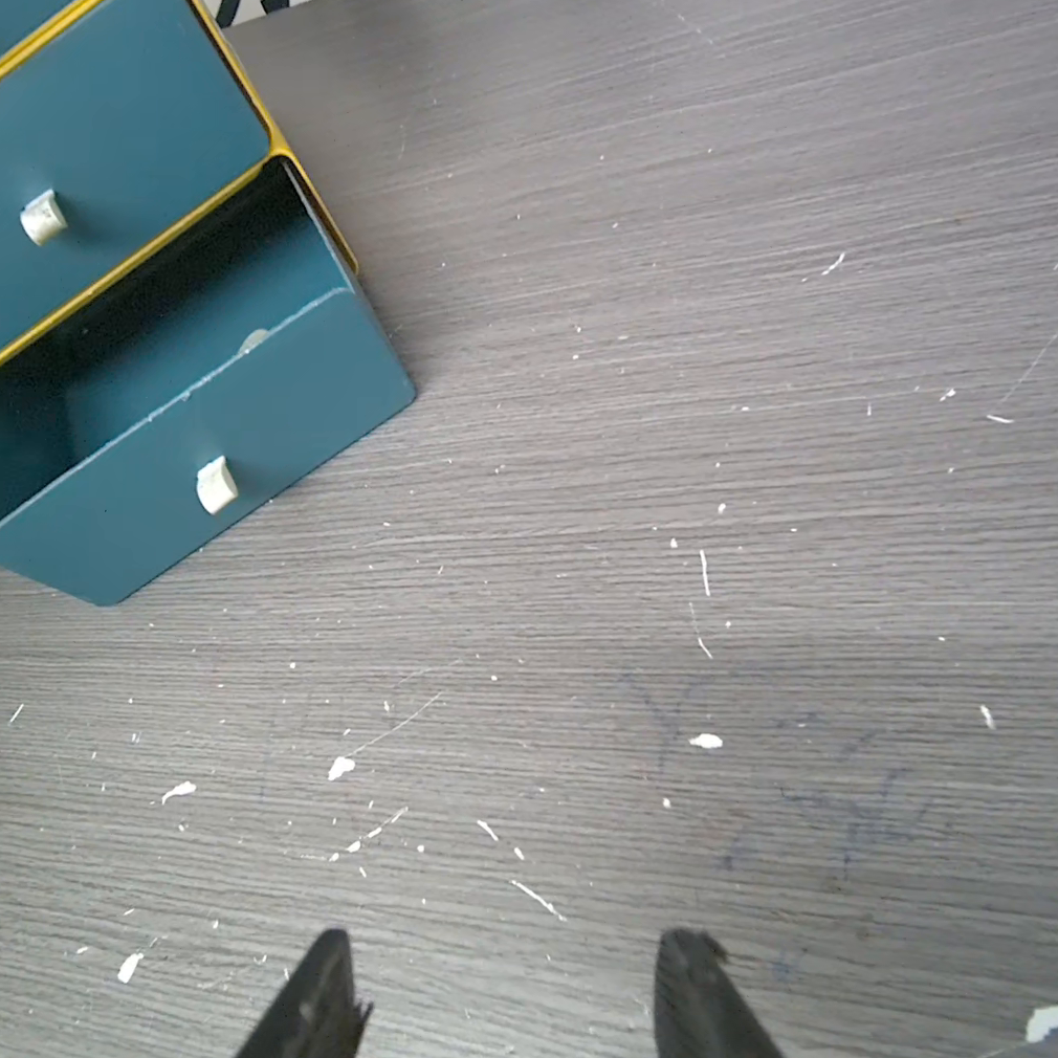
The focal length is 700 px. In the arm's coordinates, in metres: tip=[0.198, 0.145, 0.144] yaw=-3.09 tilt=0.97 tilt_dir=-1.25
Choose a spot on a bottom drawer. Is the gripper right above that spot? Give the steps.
Bottom drawer: at (234, 379)
Spot straight below the gripper: (693, 950)
Gap right in the image ≈ -0.152 m
Gap up in the image ≈ 0.189 m
Image right, in the arm's axes = (cos(yaw), sin(yaw)) = (cos(-3.09), sin(-3.09)) = (-0.999, -0.052)
Image up, in the arm's axes = (-sin(yaw), cos(yaw)) = (0.052, -0.999)
Move = gap right · image right + gap up · image up = -0.152 · (-0.999, -0.052) + 0.189 · (0.052, -0.999) = (0.162, -0.181) m
New position = tip + move = (0.198, 0.145) + (0.162, -0.181) = (0.360, -0.036) m
Length of the move = √(0.162² + (-0.181)²) = 0.243 m
Lined up (within 0.02 m)? 0.243 ≥ 0.02, so no
